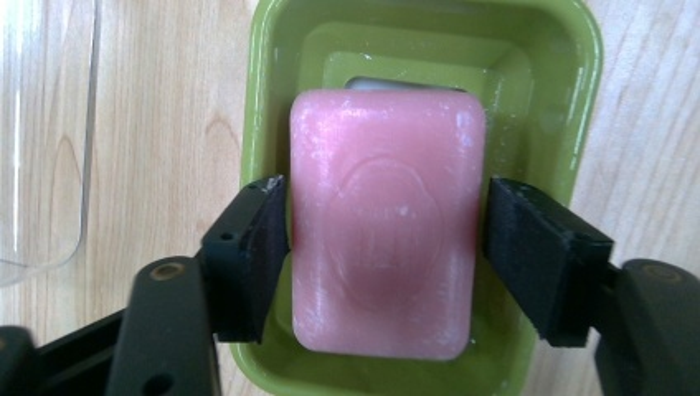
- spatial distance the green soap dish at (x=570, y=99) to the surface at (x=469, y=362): 0.086 m
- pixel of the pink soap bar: (x=385, y=223)
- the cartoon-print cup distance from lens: cartoon-print cup not found
